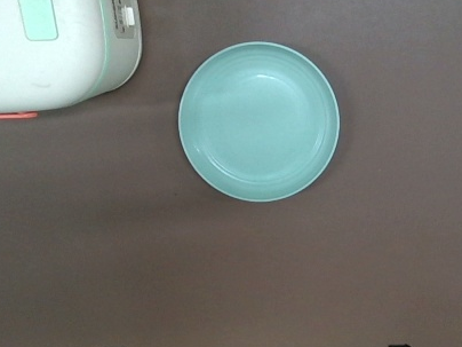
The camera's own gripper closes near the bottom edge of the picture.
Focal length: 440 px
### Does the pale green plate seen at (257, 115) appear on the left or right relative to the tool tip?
left

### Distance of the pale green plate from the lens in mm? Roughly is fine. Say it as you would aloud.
five hundred fifty-seven millimetres

